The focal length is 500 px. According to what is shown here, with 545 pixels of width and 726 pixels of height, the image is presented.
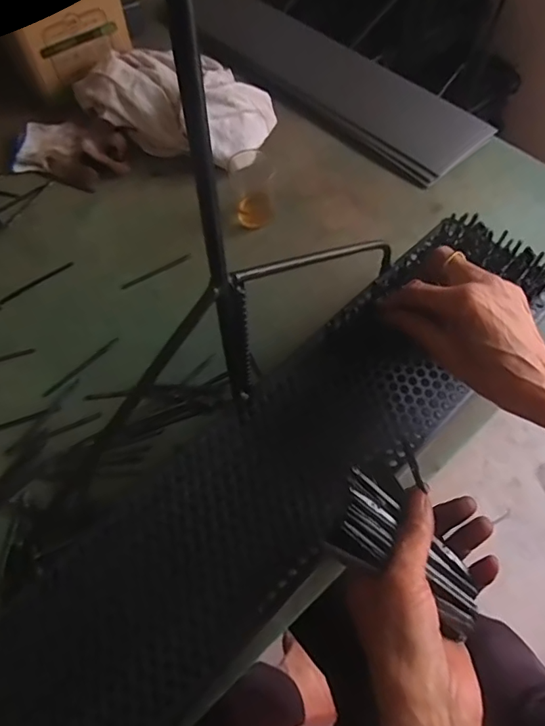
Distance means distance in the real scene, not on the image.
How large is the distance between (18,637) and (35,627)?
0.046ft

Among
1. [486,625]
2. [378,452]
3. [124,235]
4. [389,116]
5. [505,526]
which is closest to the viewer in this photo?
[378,452]

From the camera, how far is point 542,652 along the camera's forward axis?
37.68 inches

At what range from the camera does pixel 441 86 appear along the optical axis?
3.722 feet

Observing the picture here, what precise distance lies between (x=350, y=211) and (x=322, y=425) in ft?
1.14

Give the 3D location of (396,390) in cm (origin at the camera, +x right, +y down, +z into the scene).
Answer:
(11.0, 2.4, 43.9)

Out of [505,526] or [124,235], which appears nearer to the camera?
[124,235]

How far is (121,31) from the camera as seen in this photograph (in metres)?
0.74

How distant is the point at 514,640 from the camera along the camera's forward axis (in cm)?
47.1

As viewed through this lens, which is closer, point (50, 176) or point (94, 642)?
point (94, 642)

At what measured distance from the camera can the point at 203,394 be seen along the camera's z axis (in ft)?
1.72

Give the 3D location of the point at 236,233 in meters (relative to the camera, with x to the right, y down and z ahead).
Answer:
(-0.048, -0.170, 0.650)

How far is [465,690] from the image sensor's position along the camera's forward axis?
261 millimetres

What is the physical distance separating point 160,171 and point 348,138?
10.88 inches

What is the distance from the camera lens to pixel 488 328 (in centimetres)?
33.2

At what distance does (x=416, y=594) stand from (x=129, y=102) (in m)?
0.68

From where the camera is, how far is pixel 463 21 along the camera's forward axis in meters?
1.04

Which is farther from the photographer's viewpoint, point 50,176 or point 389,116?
point 389,116

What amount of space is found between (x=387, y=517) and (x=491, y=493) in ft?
2.78

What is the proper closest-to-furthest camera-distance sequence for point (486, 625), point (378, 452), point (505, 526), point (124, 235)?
point (378, 452), point (486, 625), point (124, 235), point (505, 526)

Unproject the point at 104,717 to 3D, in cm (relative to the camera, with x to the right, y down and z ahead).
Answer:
(-13.6, 28.6, 40.0)

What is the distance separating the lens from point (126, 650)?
1.410 feet

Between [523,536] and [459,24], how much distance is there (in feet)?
3.56
